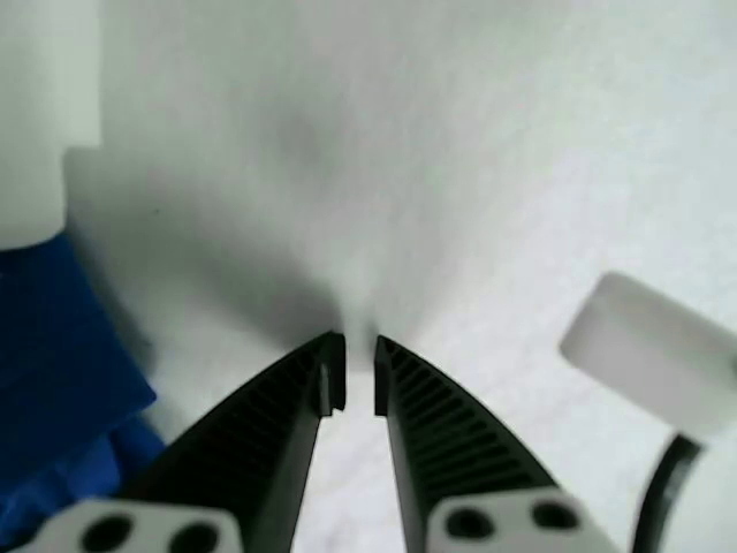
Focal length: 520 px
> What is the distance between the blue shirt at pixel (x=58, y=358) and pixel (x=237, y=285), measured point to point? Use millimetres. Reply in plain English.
The actual distance between the blue shirt at pixel (x=58, y=358) and pixel (x=237, y=285) is close to 41 mm.
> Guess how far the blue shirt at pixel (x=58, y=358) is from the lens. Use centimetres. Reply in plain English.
In camera coordinates, the blue shirt at pixel (x=58, y=358) has a depth of 11.3 cm.
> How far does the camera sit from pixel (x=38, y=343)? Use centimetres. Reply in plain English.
Measured from the camera, pixel (x=38, y=343) is 11.2 cm away.
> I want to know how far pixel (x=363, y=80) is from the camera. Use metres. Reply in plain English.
Along the camera's viewing axis, pixel (x=363, y=80) is 0.113 m out.
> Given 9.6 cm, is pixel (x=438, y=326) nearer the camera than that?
No.
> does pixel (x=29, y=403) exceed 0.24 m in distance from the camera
No.
